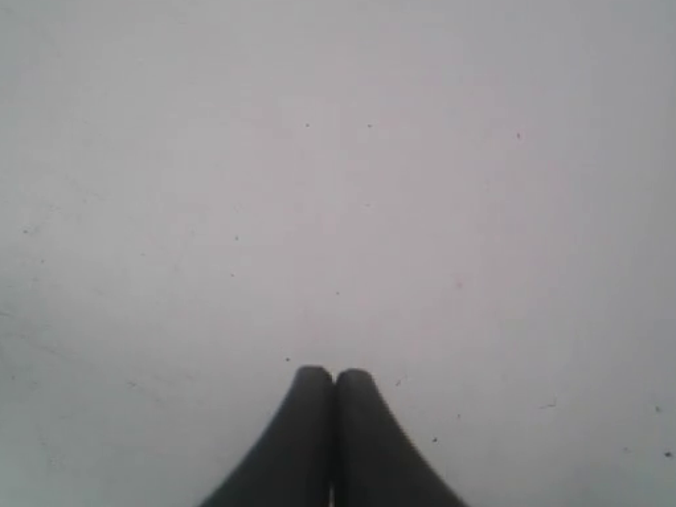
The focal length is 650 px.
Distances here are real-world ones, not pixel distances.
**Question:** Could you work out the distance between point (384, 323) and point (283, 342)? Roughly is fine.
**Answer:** 46 mm.

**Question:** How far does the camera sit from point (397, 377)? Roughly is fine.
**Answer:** 287 mm.

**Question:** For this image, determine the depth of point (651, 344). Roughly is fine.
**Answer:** 299 mm.

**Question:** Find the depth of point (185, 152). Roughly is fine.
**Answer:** 305 mm.

